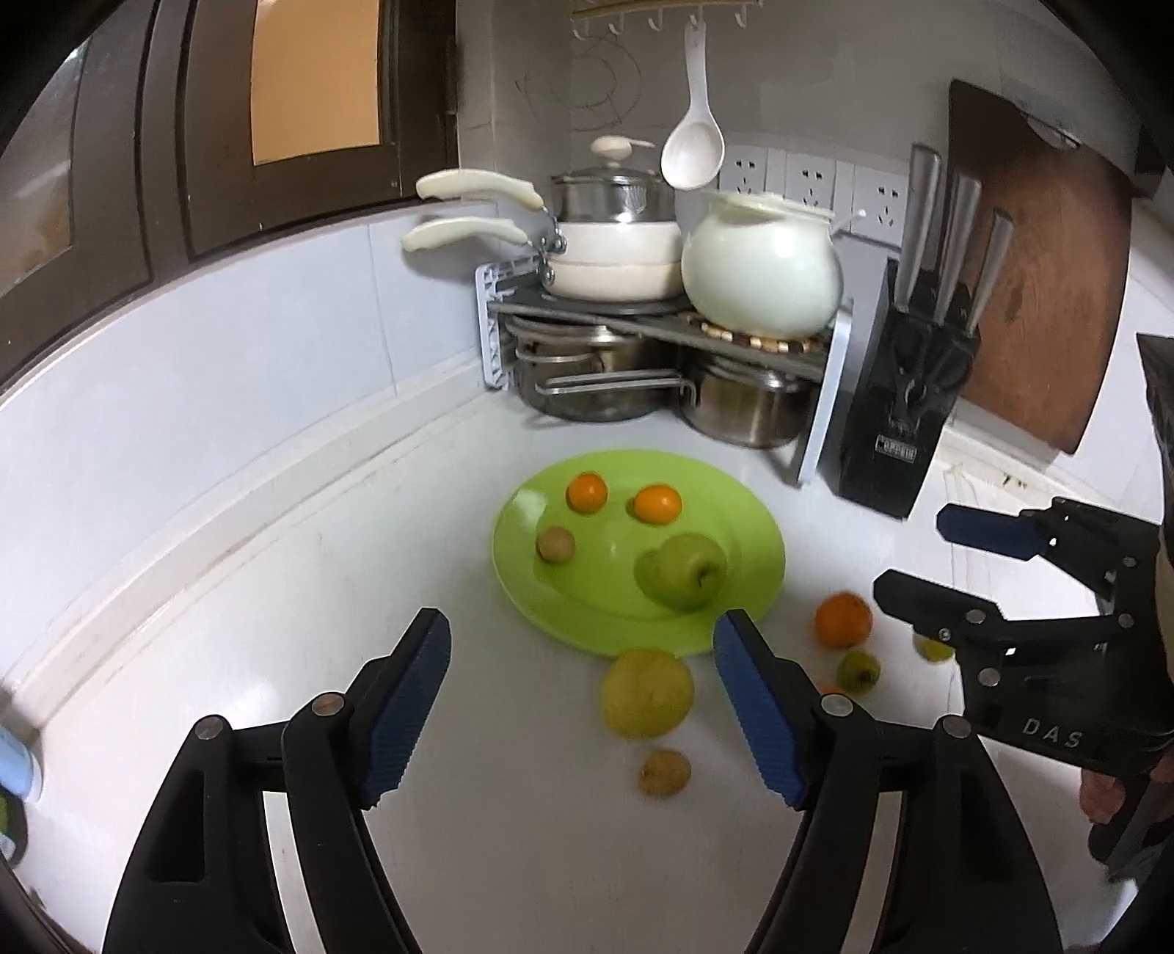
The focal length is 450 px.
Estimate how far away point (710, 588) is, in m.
0.28
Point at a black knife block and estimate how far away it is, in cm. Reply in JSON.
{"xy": [915, 376], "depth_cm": 29.0}
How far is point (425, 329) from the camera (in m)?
0.48
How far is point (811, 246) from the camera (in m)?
0.30
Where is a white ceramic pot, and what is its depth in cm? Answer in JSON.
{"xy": [760, 263], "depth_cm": 31.2}
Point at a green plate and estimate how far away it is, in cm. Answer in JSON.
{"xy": [588, 601], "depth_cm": 30.3}
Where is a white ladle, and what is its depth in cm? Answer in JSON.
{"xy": [695, 150], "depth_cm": 35.9}
